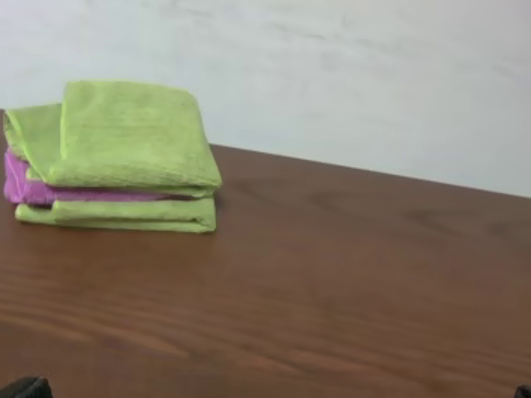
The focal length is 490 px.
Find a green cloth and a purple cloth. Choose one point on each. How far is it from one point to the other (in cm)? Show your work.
Green cloth: at (180, 216), depth ≈ 43.1 cm
Purple cloth: at (26, 192), depth ≈ 38.4 cm
Difference in the image plane ≈ 11.4 cm
Depth difference = 43.1 - 38.4 = 4.7 cm
Distance = √(difference in the image plane² + depth difference²) = √(11.4² + 4.7²) = 12.3 cm
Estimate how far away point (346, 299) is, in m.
0.397
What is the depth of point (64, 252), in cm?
38.7
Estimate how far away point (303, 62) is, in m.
0.591
